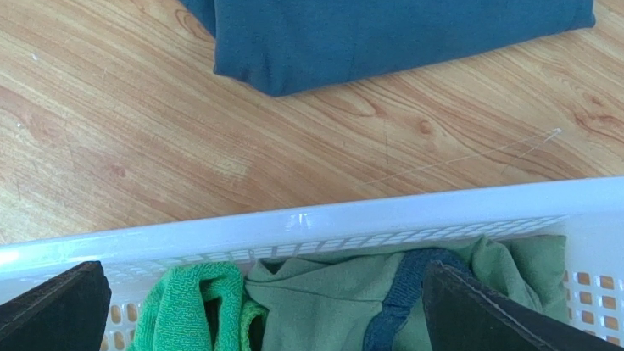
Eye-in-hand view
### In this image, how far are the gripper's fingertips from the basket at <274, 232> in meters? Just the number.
0.073

